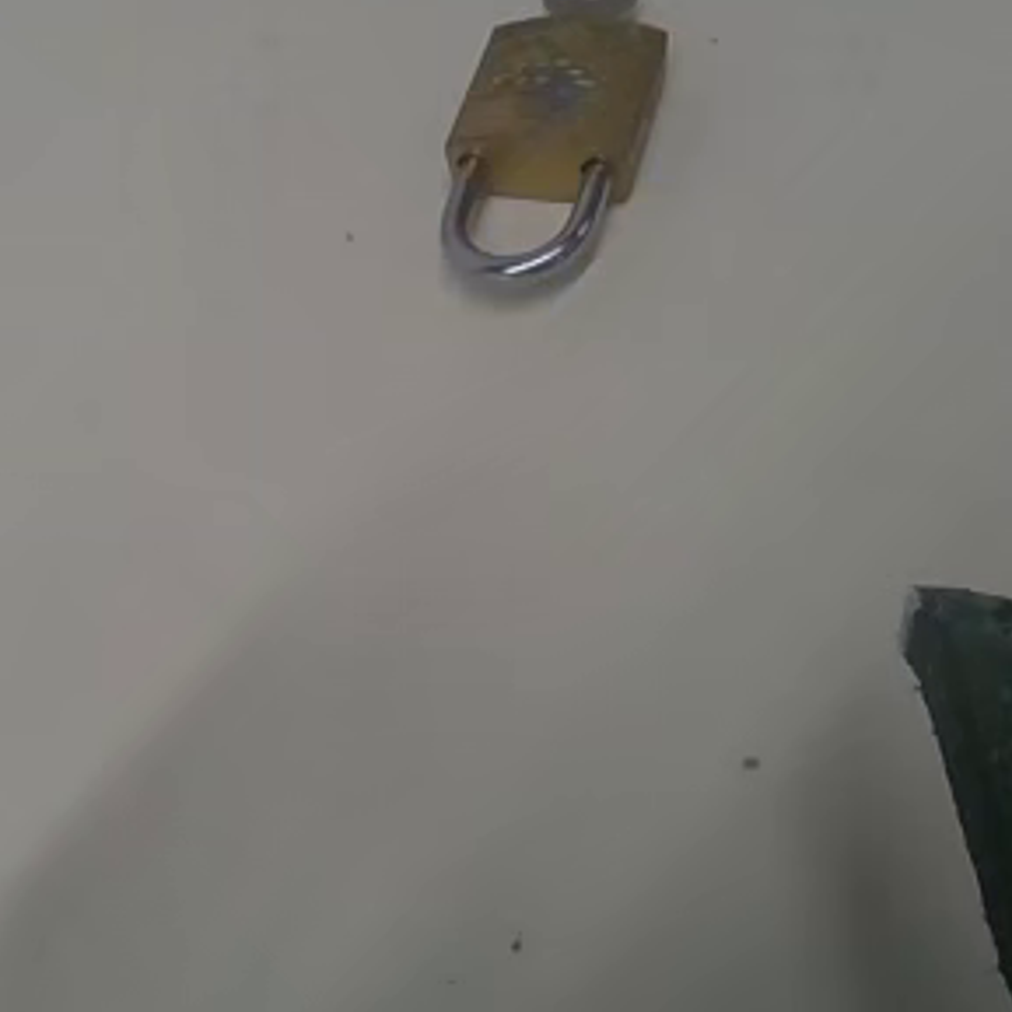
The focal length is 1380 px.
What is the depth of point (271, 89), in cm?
19.4
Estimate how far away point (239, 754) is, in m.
0.139
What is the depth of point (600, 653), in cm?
13.6
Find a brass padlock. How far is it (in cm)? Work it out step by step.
Pixel: (555, 117)
Endpoints: (468, 99), (639, 151)
Size in the image = √((639 - 468)² + (151 - 99)²) = 179 px
Actual size ≈ 2.1 cm
Distance = focal length · actual size / size in the image = 1380 · 2.1 / 179 = 16.2 cm
